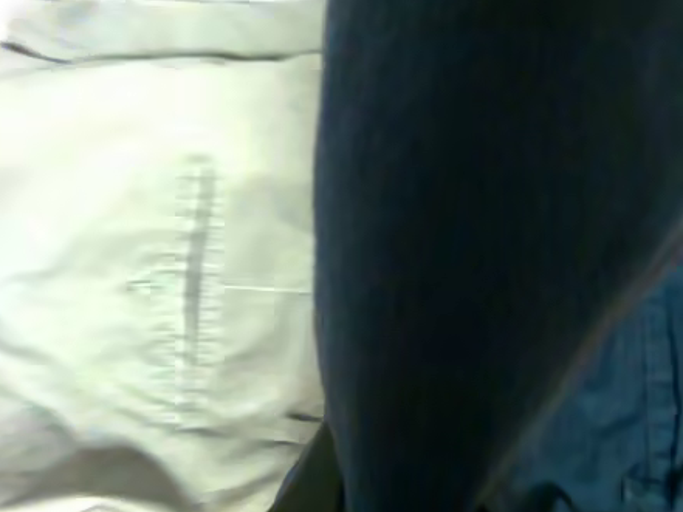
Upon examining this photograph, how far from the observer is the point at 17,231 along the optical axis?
0.281 m

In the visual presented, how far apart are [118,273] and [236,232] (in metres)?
0.066

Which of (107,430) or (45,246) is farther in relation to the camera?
(45,246)

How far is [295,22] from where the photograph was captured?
262 millimetres

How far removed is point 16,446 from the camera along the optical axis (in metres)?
0.261

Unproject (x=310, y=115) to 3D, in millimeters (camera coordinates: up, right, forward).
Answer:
(69, -15, 245)

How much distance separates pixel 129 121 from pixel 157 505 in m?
0.189

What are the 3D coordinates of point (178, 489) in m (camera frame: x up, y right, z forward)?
(-0.110, -0.076, 0.243)

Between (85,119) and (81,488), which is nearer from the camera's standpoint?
(81,488)

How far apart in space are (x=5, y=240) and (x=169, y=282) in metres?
0.100

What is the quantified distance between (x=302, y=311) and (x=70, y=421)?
13.1cm

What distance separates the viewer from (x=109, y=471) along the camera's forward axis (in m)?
0.249

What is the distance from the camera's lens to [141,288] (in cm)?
26.2

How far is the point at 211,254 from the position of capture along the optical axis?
25.8 centimetres

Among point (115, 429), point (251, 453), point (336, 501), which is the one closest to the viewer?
point (336, 501)

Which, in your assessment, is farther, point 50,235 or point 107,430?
point 50,235

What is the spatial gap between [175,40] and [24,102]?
93 millimetres

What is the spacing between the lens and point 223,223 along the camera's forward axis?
25.7 cm

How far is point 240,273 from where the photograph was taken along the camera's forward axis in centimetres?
25.5

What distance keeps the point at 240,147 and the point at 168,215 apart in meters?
0.051

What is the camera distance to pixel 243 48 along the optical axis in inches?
10.28

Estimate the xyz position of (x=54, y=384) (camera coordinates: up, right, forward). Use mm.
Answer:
(-65, -146, 266)

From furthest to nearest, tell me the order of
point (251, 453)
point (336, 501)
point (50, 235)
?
point (50, 235), point (251, 453), point (336, 501)
